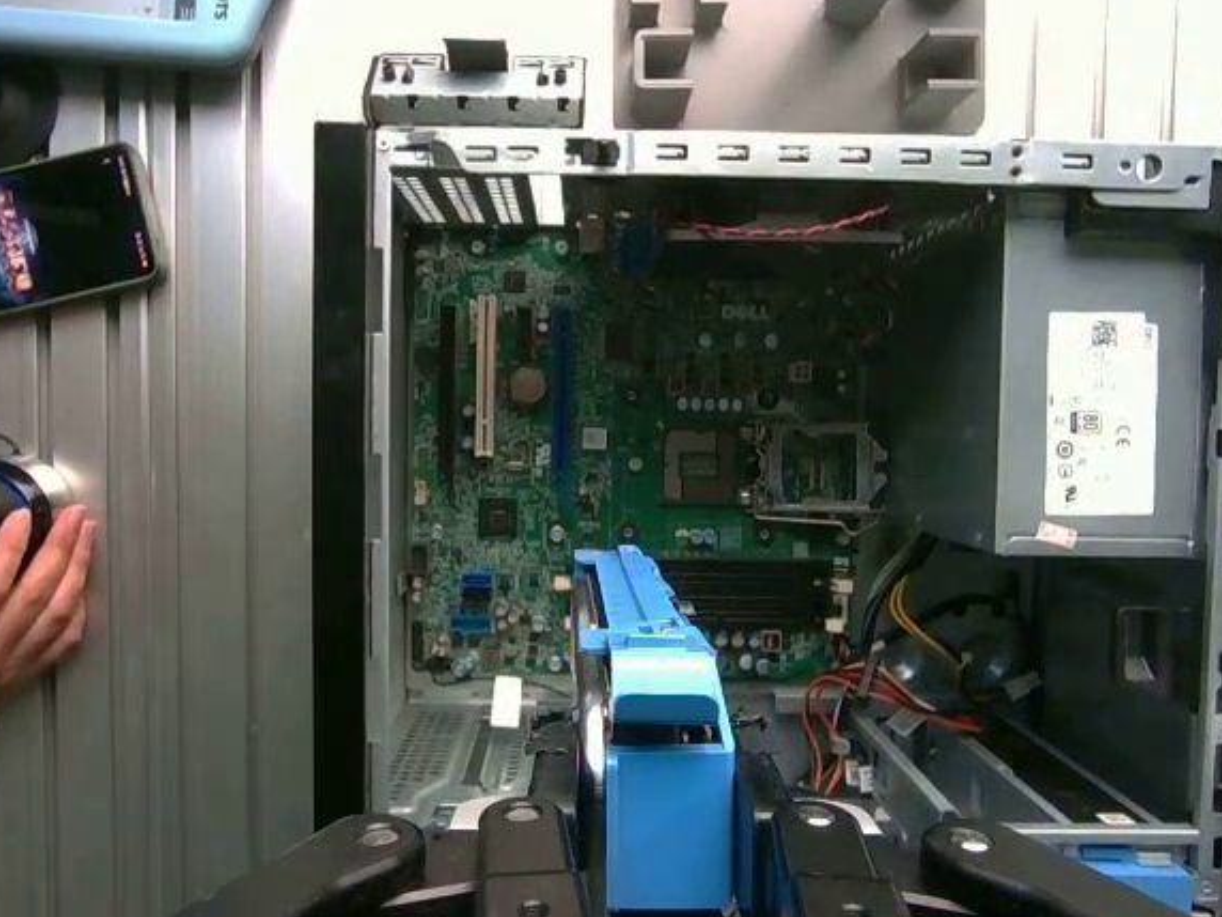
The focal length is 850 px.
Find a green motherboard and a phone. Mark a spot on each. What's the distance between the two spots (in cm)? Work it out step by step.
Green motherboard: at (667, 411), depth ≈ 45.7 cm
Phone: at (33, 236), depth ≈ 45.7 cm
Gap in the image plane ≈ 35.9 cm
Depth gap = 45.7 - 45.7 = 0.0 cm
Total distance = √(gap in the image plane² + depth gap²) = √(35.9² + 0.0²) = 35.9 cm
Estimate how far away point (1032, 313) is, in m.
0.319
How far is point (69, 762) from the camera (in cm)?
47.8
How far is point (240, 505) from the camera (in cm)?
47.5
